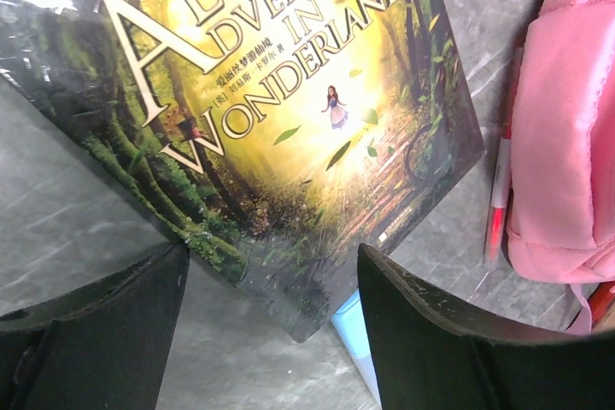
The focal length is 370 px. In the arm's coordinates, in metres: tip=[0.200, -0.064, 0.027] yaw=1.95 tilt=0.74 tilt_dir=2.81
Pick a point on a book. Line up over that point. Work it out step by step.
Book: at (271, 114)
Where the gripper would land: (266, 246)
Error right in the picture ≈ 0.002 m
Error up in the picture ≈ 0.053 m
Picture right, in the arm's axes = (cos(yaw), sin(yaw)) = (cos(1.95), sin(1.95)) = (-0.370, 0.929)
Picture up, in the arm's axes = (-sin(yaw), cos(yaw)) = (-0.929, -0.370)
Move = error right * picture right + error up * picture up = 0.002 * (-0.370, 0.929) + 0.053 * (-0.929, -0.370) = (-0.050, -0.018) m
Target = tip + move = (0.200, -0.064) + (-0.050, -0.018) = (0.150, -0.082) m
Length of the move = sqrt((-0.050)^2 + (-0.018)^2) = 0.053 m
Lined up to begin with (within 0.02 m)? 0.053 >= 0.02, so no
